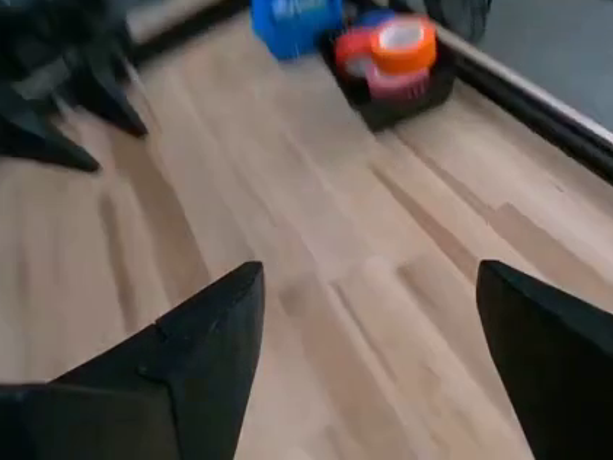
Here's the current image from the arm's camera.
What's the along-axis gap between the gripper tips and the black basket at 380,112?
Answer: Approximately 36.2cm
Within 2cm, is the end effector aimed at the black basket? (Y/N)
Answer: N
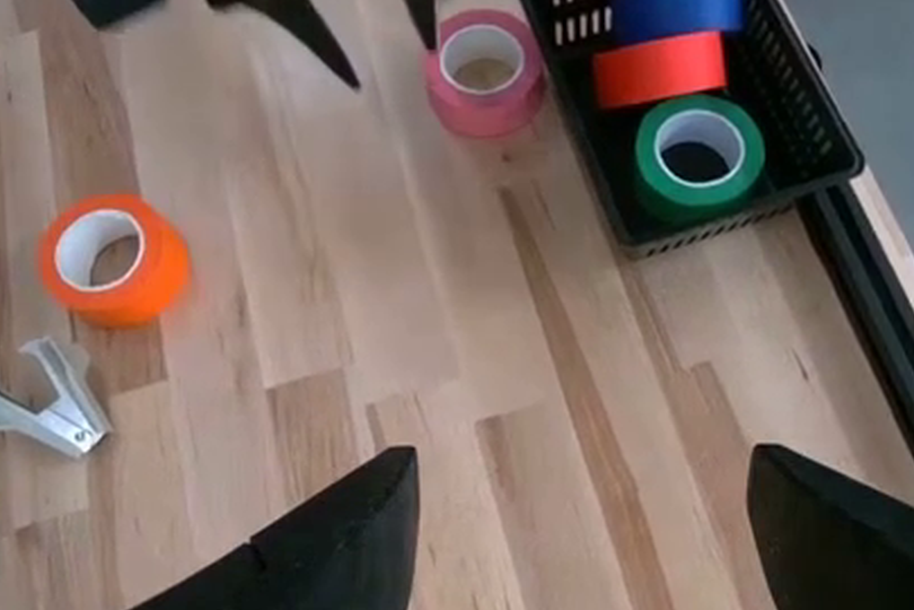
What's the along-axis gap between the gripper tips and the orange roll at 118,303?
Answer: Approximately 22.7cm
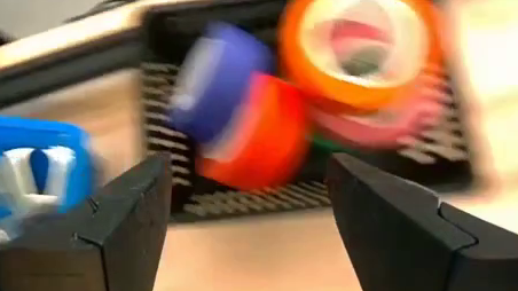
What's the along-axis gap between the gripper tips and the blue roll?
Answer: Approximately 7.9cm
